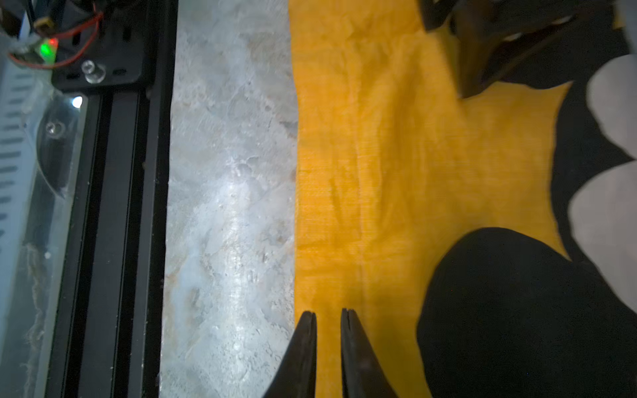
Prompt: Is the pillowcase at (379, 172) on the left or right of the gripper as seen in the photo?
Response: Right

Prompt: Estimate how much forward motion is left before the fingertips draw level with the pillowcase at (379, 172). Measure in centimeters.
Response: Around 7.6 cm

